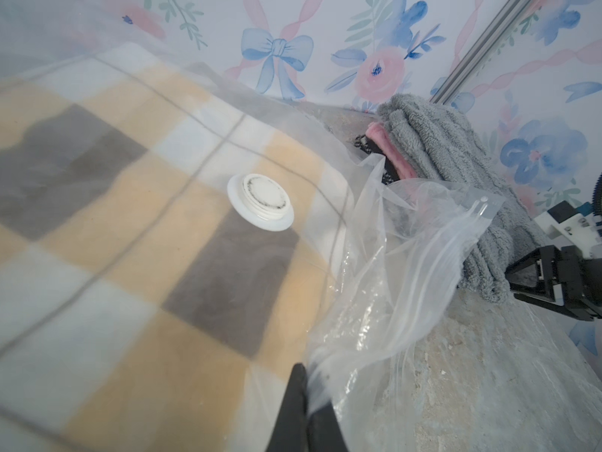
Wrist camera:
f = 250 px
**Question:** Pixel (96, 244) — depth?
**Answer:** Around 14.7cm.

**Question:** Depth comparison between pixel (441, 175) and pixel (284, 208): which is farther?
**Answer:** Pixel (441, 175).

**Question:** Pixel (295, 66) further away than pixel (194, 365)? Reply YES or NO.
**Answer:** YES.

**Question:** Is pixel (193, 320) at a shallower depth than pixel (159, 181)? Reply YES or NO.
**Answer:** YES.

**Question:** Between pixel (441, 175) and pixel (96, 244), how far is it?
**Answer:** Around 45.8cm.

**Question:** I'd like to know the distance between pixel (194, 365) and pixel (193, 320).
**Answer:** Around 2.2cm.

